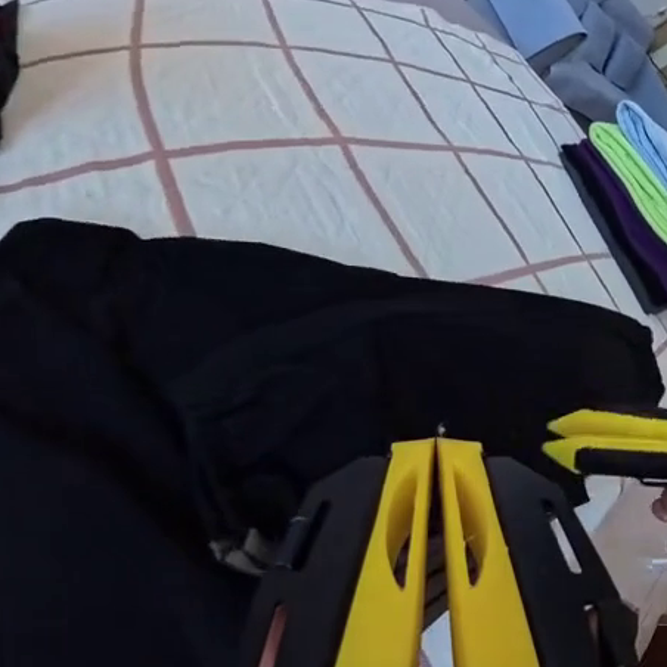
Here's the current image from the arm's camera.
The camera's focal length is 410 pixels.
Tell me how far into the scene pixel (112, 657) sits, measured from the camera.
15.2 centimeters

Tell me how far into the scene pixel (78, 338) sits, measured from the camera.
22.0 centimeters

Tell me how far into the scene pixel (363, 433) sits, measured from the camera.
27.1 centimeters

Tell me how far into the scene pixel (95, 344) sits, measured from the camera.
22.3 centimeters

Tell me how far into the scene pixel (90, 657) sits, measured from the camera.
14.8 centimeters

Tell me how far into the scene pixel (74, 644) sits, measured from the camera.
14.8 centimeters

